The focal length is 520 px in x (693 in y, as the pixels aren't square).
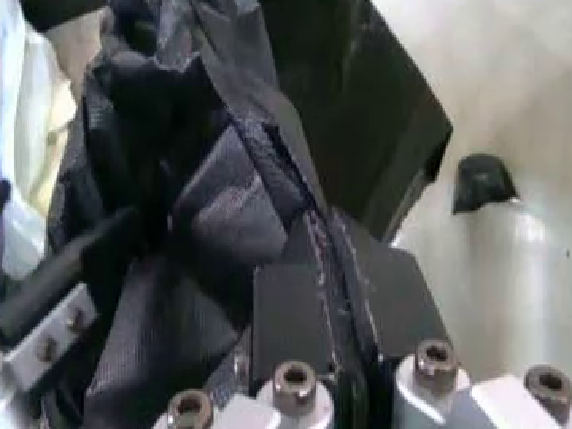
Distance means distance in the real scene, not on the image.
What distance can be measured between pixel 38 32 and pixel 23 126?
96 mm

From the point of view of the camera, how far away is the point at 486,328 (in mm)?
365

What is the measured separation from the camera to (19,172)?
0.52m

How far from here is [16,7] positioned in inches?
22.46

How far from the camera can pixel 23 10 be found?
24.04 inches

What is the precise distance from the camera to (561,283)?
0.35 meters

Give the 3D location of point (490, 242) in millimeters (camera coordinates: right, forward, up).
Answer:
(146, 378, -15)

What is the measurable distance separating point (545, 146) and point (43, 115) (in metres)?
0.49

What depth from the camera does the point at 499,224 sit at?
37.8 centimetres

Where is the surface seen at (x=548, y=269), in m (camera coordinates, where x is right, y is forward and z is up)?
(0.177, 0.355, -0.028)

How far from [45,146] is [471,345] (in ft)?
1.50

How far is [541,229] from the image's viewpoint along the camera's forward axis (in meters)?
0.36

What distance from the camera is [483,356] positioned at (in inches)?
14.19

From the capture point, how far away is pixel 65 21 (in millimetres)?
652

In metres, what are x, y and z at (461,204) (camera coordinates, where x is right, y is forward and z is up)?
(0.129, 0.390, 0.005)
